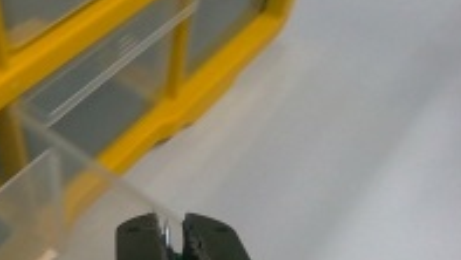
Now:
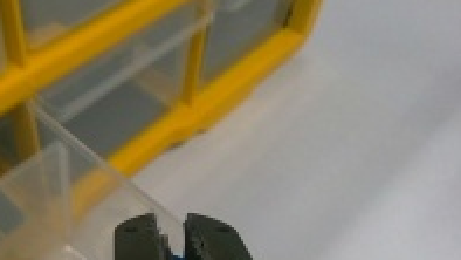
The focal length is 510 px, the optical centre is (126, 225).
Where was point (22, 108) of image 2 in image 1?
[2, 114]
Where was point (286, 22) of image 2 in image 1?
[264, 6]
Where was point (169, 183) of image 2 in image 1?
[161, 180]
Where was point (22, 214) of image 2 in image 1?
[9, 227]
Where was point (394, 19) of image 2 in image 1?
out of view
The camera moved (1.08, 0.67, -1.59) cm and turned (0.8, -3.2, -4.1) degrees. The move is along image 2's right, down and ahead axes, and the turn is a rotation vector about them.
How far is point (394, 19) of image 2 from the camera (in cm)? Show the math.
In image 1: out of view, so can't triangulate
Estimated depth ≈ 43.4 cm
